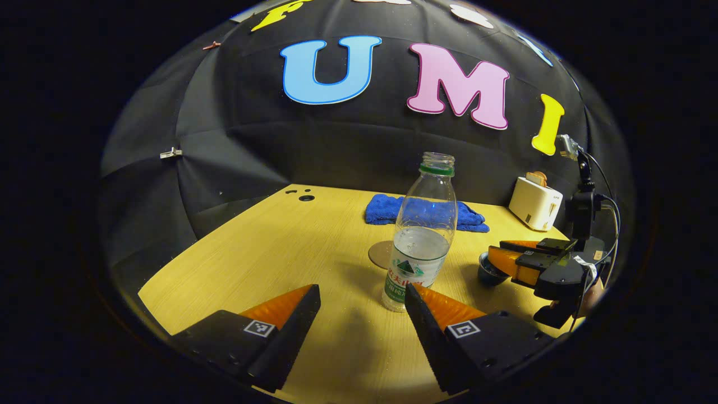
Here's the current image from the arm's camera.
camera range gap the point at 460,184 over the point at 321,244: 20.6 cm
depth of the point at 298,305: 10.3 cm
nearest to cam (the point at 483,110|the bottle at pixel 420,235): The bottle at pixel 420,235
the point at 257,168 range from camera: 63.5 cm
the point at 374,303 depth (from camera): 22.7 cm
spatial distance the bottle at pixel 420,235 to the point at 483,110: 56.6 cm
